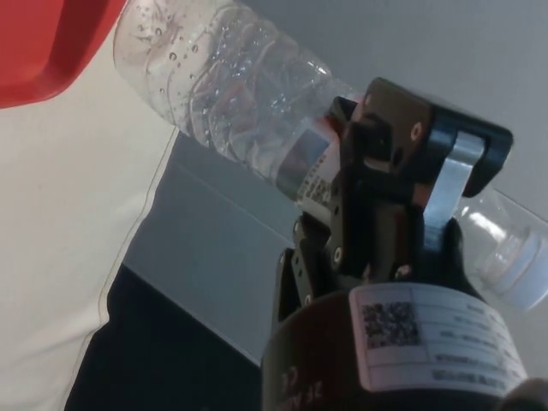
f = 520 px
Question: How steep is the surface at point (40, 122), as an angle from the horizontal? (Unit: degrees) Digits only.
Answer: 0

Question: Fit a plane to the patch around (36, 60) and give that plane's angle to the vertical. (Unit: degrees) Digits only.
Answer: 88

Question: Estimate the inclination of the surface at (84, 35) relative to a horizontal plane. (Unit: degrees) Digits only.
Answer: 57

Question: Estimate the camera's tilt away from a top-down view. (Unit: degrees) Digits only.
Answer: 79

